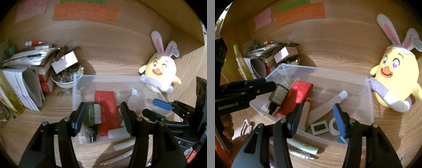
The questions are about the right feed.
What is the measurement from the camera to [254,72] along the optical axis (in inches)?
9.05

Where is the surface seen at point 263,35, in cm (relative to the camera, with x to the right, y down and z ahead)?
(-27.7, -26.2, 28.7)

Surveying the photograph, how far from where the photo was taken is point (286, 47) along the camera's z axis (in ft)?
0.798

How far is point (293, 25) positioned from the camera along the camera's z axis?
234mm

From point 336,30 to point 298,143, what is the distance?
325 millimetres

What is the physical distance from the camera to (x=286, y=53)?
0.246 meters

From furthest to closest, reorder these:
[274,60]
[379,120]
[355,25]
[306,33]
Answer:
1. [274,60]
2. [306,33]
3. [355,25]
4. [379,120]

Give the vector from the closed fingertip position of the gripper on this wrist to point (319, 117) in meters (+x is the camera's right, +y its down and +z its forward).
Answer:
(0.005, 0.035, 0.042)

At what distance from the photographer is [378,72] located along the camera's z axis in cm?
17.6

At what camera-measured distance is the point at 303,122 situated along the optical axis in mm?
156

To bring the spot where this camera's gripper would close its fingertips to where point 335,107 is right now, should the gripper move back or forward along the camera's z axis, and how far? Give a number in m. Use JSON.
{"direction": "back", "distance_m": 0.026}

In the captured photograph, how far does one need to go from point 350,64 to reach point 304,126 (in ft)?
0.843

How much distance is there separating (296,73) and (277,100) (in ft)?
0.338

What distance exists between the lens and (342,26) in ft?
0.639

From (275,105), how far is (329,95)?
15.3cm

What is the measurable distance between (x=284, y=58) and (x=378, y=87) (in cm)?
30.3

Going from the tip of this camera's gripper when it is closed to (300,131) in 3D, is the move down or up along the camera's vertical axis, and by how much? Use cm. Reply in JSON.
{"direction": "down", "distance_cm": 2.5}

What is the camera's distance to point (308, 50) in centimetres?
29.3

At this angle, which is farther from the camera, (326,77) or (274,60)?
(274,60)

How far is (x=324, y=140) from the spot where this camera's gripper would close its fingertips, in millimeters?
58

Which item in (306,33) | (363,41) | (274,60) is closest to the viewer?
(363,41)

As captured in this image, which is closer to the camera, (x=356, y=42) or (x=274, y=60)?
(x=356, y=42)

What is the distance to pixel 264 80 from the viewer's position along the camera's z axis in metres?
0.160

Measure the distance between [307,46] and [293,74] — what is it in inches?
5.00

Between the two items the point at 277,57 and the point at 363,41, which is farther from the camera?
the point at 277,57

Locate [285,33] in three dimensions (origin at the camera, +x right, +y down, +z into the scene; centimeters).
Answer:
(-13.3, -22.0, 26.4)

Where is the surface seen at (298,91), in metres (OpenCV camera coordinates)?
(-0.050, 0.017, 0.213)
